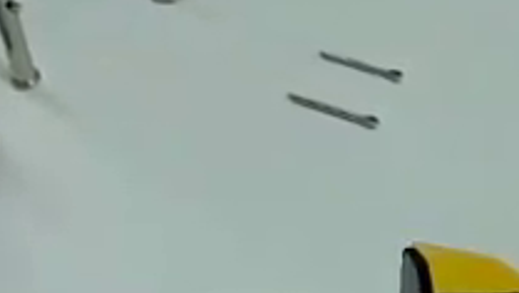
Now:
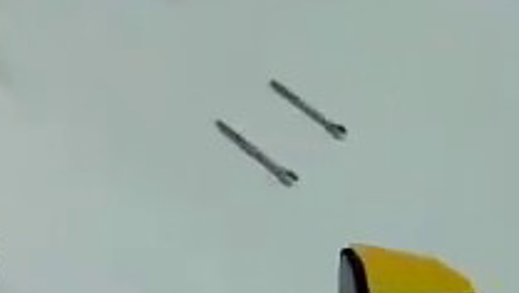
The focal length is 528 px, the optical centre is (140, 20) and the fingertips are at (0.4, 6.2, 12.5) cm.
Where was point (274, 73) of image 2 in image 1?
[319, 45]
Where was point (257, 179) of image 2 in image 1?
[343, 132]
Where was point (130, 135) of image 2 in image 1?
[213, 128]
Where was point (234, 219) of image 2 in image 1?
[337, 169]
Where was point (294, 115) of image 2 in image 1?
[351, 74]
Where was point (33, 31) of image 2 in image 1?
[83, 70]
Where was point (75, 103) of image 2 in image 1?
[150, 115]
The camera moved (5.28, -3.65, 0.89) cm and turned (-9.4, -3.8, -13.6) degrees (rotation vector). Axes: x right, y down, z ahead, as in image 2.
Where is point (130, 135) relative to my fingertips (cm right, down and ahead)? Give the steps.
Match in image 1: (213, 128)
Lens distortion: small
Without the rotation = (213, 128) rotated by (9.4, 3.8, 13.6) degrees = (230, 59)
Disparity in x = 230 - 130 = 100 px
Pixels from centre = 230 - 140 = 90 px
Depth = (focal length × move right - pixels from centre × move ahead) / disparity = (528 × 5.28 - 90 × 0.89) / 100 = (2787.84 - 80.1) / 100 = 2707.74 / 100 = 27.1 cm
Right of the camera = (x - centre x) × depth / focal length = (130 - 140) × 27.1 / 528 = -0.5 cm
Down from the camera = (y - centre y) × depth / focal length = (135 - 20) × 27.1 / 528 = 5.9 cm
Offset = (right, down, depth) - fingertips = (-0.5, 5.9, 27.1) - (0.4, 6.2, 12.5) = (-0.9, -0.3, 14.6) cm
Would the fingertips close on that exact spot? no
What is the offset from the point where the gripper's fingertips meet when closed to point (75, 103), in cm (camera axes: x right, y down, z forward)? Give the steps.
Match in image 1: (150, 115)
Lens distortion: small
Without the rotation = (150, 115) rotated by (9.4, 3.8, 13.6) degrees = (172, 32)
Disparity in x = 172 - 75 = 97 px
Pixels from centre = 172 - 140 = 32 px
Depth = (focal length × move right - pixels from centre × move ahead) / disparity = (528 × 5.28 - 32 × 0.89) / 97 = (2787.84 - 28.48) / 97 = 2759.36 / 97 = 28.4 cm
Right of the camera = (x - centre x) × depth / focal length = (75 - 140) × 28.4 / 528 = -3.5 cm
Down from the camera = (y - centre y) × depth / focal length = (103 - 20) × 28.4 / 528 = 4.5 cm
Offset = (right, down, depth) - fingertips = (-3.5, 4.5, 28.4) - (0.4, 6.2, 12.5) = (-3.9, -1.7, 15.9) cm
Would the fingertips close on that exact spot? no
